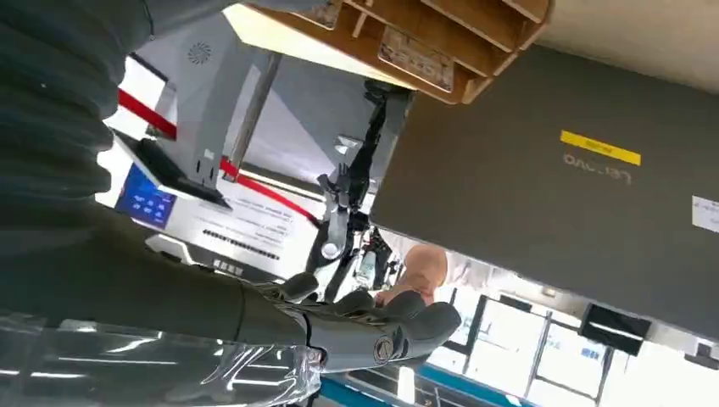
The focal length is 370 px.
Where along the depth axis is pixel [438, 117], counting from the camera?
Approx. 34.2 centimeters

Where along the depth axis is pixel [425, 231], counting from the camera?
Approx. 30.2 centimeters

Where along the depth axis is pixel [556, 93], counting from the camera?
Approx. 36.1 centimeters

Where along the depth axis is pixel [579, 137], counting from the camera?
Approx. 34.3 centimeters

